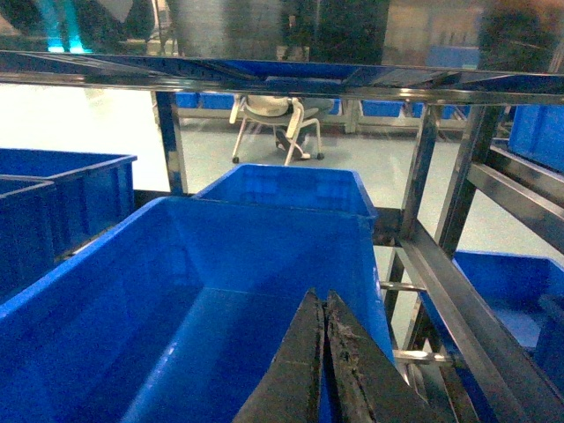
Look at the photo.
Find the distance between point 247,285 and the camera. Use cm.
Approximately 59.9 cm
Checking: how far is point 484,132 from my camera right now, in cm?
Approximately 80.7 cm
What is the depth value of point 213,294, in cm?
Approximately 59.5 cm
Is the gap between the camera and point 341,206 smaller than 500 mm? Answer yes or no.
No
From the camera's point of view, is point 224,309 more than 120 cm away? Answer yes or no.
No
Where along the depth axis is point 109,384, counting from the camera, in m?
Approximately 0.420 m
